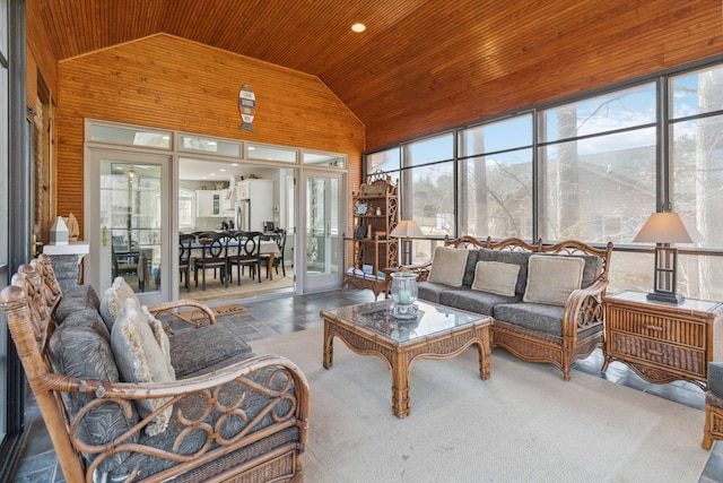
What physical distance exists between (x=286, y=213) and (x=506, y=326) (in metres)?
7.25

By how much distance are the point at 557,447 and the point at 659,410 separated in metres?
0.97

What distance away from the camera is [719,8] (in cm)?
305

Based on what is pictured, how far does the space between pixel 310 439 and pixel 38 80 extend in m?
3.84

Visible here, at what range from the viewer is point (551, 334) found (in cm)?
300

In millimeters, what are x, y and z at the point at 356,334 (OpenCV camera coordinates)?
(-38, 685, 2707)

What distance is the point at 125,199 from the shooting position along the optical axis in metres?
4.87

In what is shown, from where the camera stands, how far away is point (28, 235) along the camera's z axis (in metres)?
2.36

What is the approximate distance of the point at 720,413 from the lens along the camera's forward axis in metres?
1.91

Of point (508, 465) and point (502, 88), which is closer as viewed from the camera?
point (508, 465)

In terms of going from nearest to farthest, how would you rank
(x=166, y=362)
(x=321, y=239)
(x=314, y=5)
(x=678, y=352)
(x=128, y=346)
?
(x=128, y=346), (x=166, y=362), (x=678, y=352), (x=314, y=5), (x=321, y=239)

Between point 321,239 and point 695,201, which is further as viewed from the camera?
point 321,239

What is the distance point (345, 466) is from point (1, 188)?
2429 mm

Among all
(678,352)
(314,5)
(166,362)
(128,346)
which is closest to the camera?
(128,346)

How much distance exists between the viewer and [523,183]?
4617 mm

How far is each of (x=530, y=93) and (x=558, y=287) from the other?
251 cm

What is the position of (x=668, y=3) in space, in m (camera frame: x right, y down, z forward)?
(2.70, -2.09, 3.22)

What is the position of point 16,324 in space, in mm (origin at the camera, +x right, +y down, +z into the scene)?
(-1045, 250, 1109)

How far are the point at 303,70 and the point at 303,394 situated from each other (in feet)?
18.8

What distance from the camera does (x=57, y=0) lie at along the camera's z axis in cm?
315

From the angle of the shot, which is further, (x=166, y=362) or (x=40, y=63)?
(x=40, y=63)

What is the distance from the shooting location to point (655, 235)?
2791 mm

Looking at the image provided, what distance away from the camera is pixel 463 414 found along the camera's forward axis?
7.74 feet
